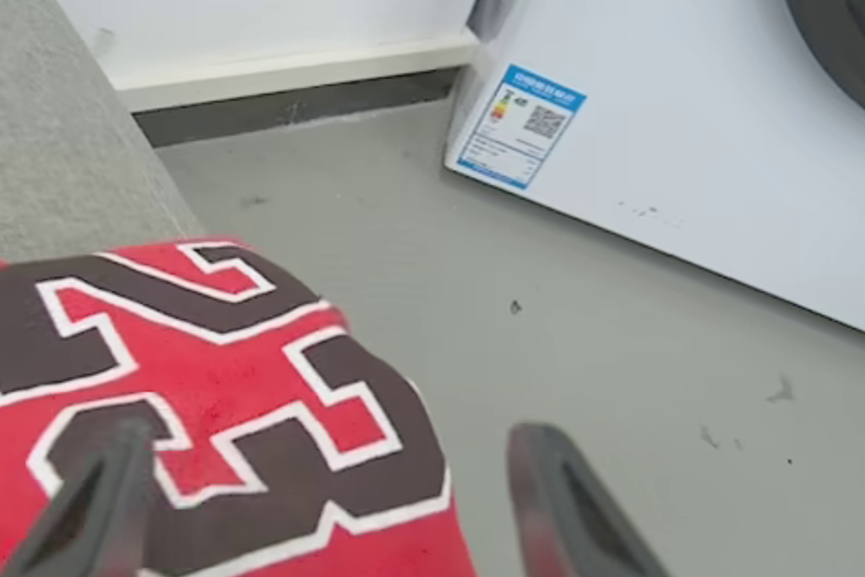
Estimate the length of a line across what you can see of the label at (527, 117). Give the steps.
Real span ≈ 9.8 cm
Endpoints: (492, 180), (548, 81)
Span in pixels = √((548 − 492)² + (180 − 81)²) = 114 px
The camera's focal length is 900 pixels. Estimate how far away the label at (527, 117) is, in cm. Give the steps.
Distance from the camera = focal length × real span ÷ span in pixels = 900 × 9.8 ÷ 114 = 77.4 cm
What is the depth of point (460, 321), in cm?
75.8
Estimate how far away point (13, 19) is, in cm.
27.7
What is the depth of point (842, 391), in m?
0.846
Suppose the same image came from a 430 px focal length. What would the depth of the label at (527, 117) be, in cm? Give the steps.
Distance from the camera = focal length × real span ÷ span in pixels = 430 × 9.8 ÷ 114 = 37.0 cm
